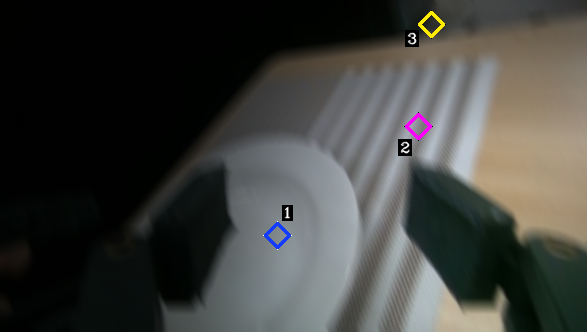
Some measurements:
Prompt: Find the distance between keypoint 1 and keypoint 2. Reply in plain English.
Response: ~15.0cm

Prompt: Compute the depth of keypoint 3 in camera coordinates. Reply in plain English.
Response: Somewhere near 159.7cm.

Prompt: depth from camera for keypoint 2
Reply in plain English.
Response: I'd say 25.4cm.

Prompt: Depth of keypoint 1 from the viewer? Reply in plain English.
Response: About 24.3cm.

